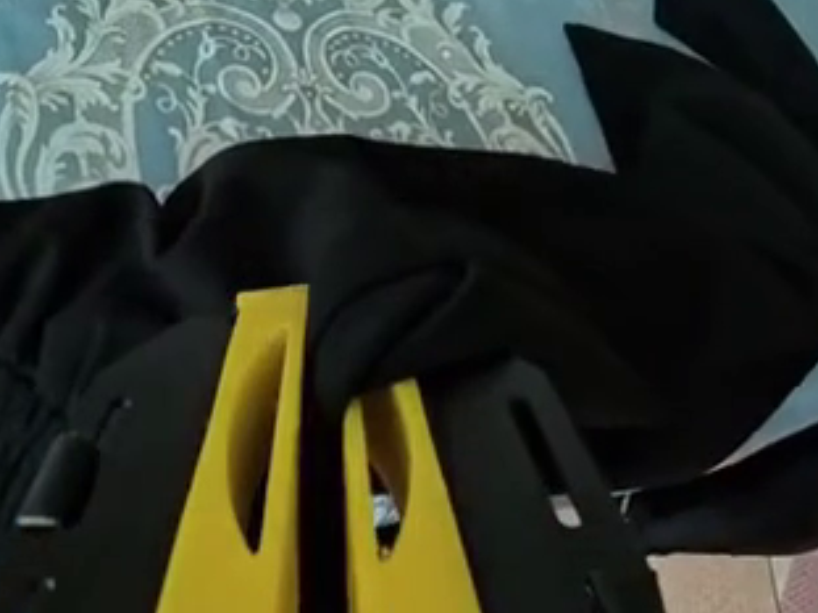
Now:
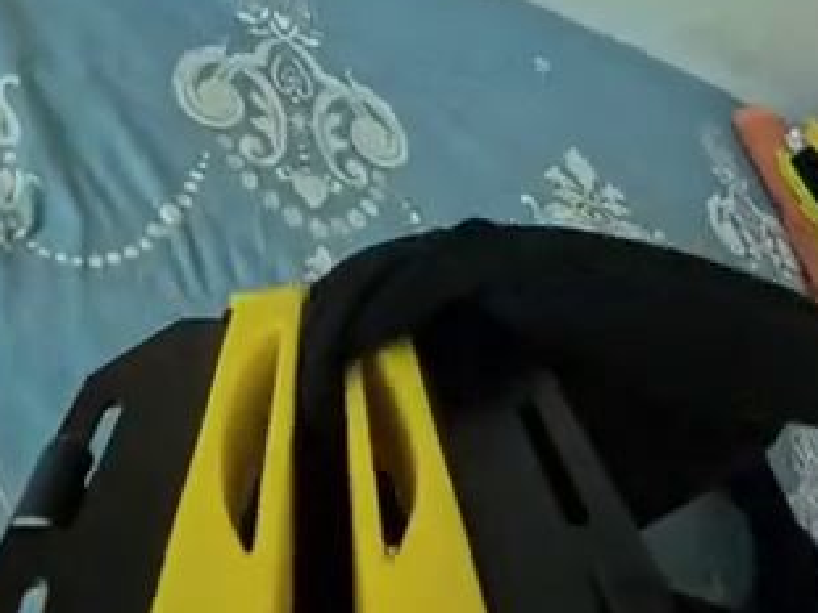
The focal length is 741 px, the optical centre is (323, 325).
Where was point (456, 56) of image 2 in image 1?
out of view
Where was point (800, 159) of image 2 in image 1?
out of view
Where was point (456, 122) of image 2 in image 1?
out of view
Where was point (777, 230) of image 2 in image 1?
out of view
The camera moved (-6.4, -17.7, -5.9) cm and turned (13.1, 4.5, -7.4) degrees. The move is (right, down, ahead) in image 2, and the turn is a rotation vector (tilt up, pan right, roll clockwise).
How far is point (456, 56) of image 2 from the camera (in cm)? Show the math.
Same point in image 1: out of view, so can't triangulate
Estimated depth: about 73.3 cm
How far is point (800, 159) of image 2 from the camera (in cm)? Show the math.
Same point in image 1: out of view, so can't triangulate
Estimated depth: about 89.4 cm
